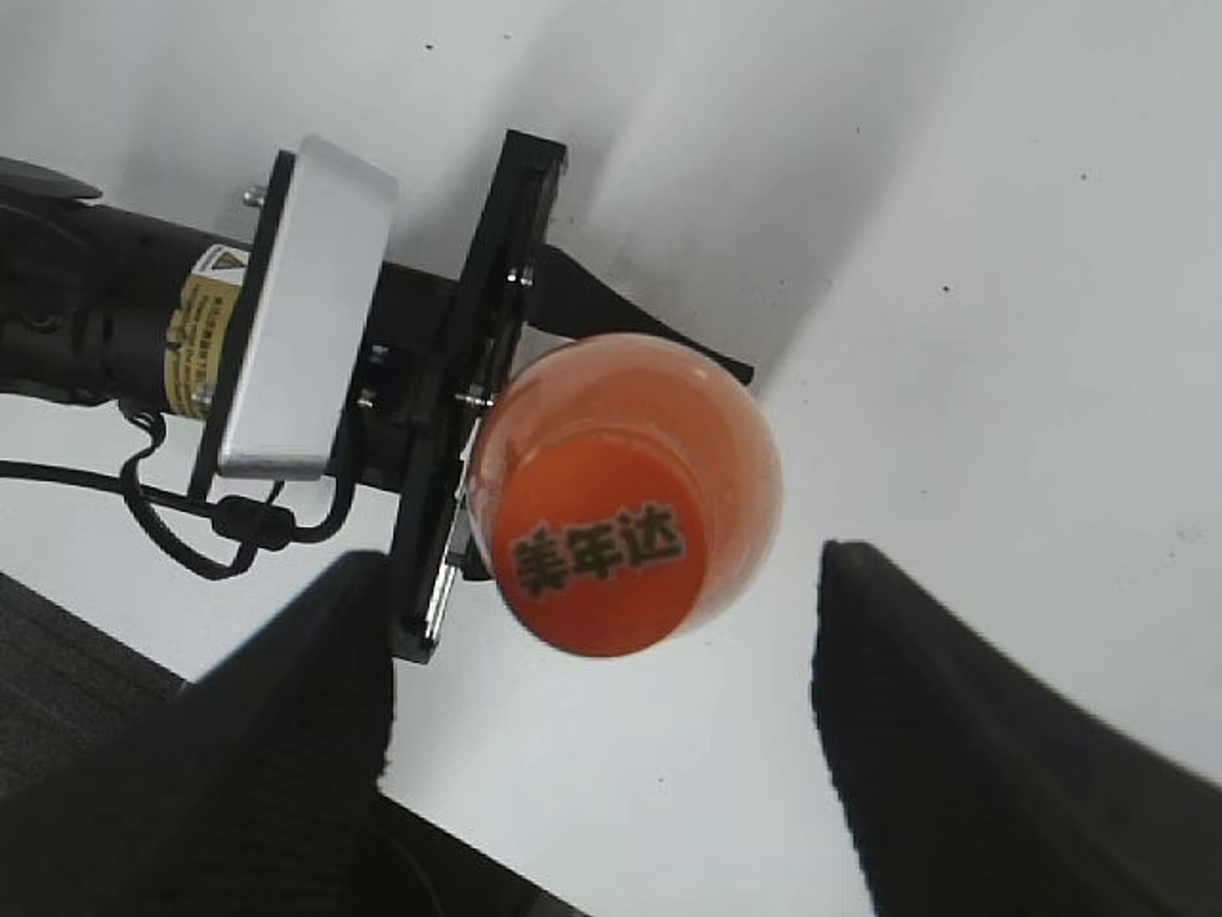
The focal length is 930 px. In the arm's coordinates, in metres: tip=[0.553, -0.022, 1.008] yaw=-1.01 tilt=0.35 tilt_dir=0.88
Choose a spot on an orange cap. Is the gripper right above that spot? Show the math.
Orange cap: pixel (600, 545)
Where the gripper would land: (607, 620)
Offset right in the image: about 0.000 m
Offset up in the image: about 0.012 m
Image right, in the arm's axes = (cos(yaw), sin(yaw)) = (cos(-1.01), sin(-1.01)) = (0.532, -0.847)
Image up, in the arm's axes = (-sin(yaw), cos(yaw)) = (0.847, 0.532)
Move = offset right * image right + offset up * image up = 0.000 * (0.532, -0.847) + 0.012 * (0.847, 0.532) = (0.010, 0.006) m
Goal = tip + move = (0.553, -0.022) + (0.010, 0.006) = (0.563, -0.016) m
Distance to move = sqrt(0.010^2 + 0.006^2) = 0.012 m
Lined up (within 0.02 m)? 0.012 < 0.02, so yes
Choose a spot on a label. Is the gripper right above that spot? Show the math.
Label: pixel (197, 329)
Where the gripper would land: (607, 620)
Offset right in the image: about -0.124 m
Offset up in the image: about 0.038 m
Image right, in the arm's axes = (cos(yaw), sin(yaw)) = (cos(-1.01), sin(-1.01)) = (0.532, -0.847)
Image up, in the arm's axes = (-sin(yaw), cos(yaw)) = (0.847, 0.532)
Move = offset right * image right + offset up * image up = -0.124 * (0.532, -0.847) + 0.038 * (0.847, 0.532) = (-0.034, 0.125) m
Goal = tip + move = (0.553, -0.022) + (-0.034, 0.125) = (0.519, 0.103) m
Distance to move = sqrt((-0.034)^2 + 0.125^2) = 0.130 m
Lined up (within 0.02 m)? 0.130 >= 0.02, so no
